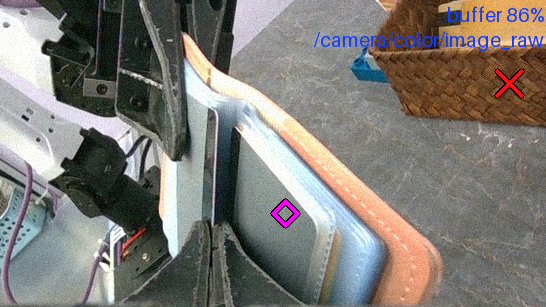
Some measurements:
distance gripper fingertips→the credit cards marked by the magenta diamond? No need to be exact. 46 mm.
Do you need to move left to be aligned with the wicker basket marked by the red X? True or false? False.
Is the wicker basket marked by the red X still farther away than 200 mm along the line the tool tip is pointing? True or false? False.
